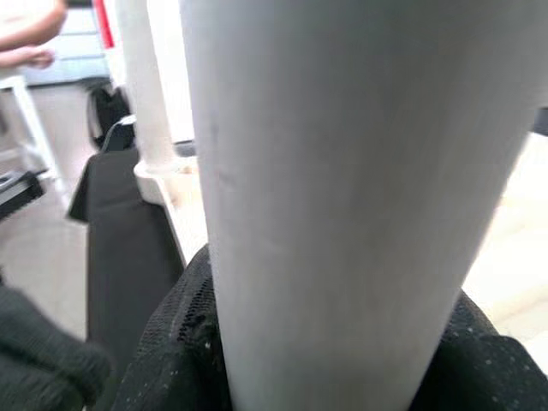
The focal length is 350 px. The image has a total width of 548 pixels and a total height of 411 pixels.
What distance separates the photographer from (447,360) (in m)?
0.059

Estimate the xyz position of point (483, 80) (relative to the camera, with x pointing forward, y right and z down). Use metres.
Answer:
(0.041, 0.025, -0.014)

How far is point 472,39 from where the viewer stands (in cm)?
3.8

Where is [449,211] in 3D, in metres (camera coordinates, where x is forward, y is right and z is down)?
(0.048, 0.025, 0.001)

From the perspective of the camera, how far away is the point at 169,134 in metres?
0.403

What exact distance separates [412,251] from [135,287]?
0.886ft

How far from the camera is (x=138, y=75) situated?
355 mm

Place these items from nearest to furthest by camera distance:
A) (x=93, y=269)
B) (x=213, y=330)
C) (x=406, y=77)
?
1. (x=406, y=77)
2. (x=213, y=330)
3. (x=93, y=269)

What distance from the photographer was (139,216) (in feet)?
1.184

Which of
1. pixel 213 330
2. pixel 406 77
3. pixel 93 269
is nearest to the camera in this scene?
pixel 406 77

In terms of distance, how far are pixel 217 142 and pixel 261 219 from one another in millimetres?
13

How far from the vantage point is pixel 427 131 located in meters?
0.042

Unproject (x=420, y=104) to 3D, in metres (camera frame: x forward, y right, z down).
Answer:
(0.041, 0.018, -0.012)

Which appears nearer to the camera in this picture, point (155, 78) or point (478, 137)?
point (478, 137)

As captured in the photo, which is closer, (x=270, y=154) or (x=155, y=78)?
(x=270, y=154)

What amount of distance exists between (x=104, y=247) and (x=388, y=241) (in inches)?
12.70

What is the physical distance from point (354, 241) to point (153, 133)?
0.380 metres

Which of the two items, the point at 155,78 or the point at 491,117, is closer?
the point at 491,117

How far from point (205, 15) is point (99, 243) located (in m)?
0.325

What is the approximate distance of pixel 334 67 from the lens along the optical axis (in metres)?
0.040

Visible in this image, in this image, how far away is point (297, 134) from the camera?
44 mm

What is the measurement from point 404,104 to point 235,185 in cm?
2.6

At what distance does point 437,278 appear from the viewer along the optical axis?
5.5 cm
